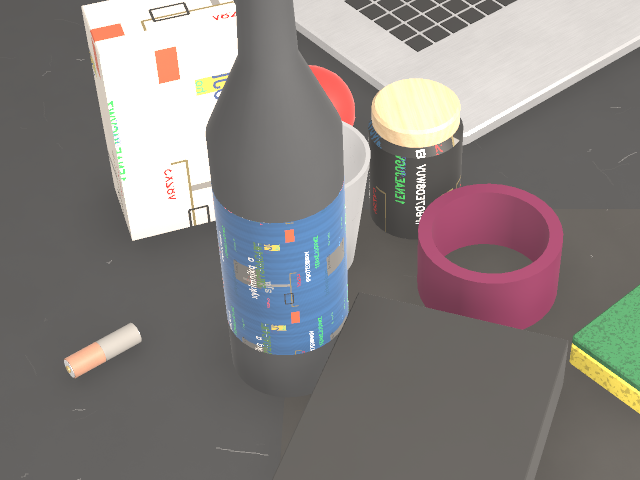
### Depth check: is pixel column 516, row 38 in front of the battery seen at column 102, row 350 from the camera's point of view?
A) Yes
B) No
B)

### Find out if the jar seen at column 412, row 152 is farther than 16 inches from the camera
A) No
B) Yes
B)

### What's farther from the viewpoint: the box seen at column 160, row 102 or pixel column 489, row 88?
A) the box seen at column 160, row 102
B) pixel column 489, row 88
B)

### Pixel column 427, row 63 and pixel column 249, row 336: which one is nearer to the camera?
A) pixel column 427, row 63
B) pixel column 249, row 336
B)

